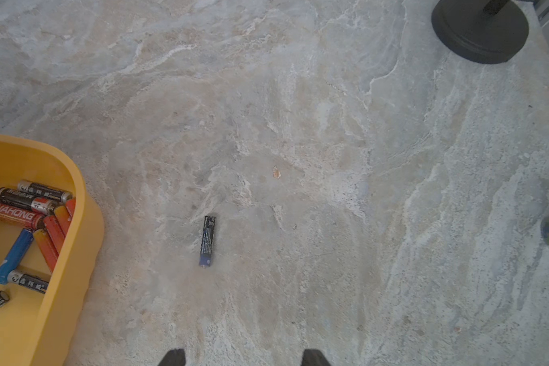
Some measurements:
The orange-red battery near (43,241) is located 21.9 centimetres from the end effector's fingertips.
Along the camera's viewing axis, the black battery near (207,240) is 24.0 centimetres out.
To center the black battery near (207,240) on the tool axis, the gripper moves 3.3 centimetres to the left and 4.5 centimetres down.
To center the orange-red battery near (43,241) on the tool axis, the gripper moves 17.2 centimetres to the left and 4.1 centimetres down.
